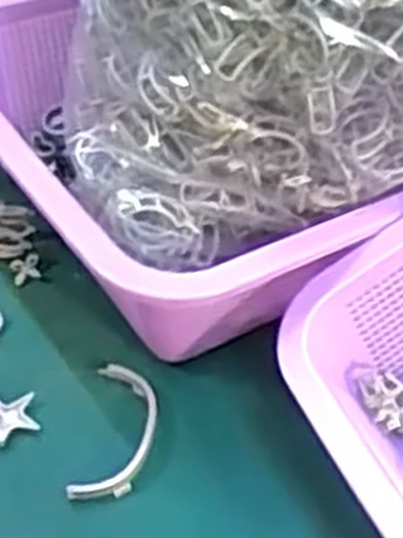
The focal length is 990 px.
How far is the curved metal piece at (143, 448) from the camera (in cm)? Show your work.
Edge pixels: (118, 364), (81, 501)
Actual size ~ 5.7 cm
Size in the image = sqrt((118 - 81)**2 + (501 - 364)**2) = 142 px
Distance from the camera = focal length * actual size / size in the image = 990 * 5.7 / 142 = 39.7 cm
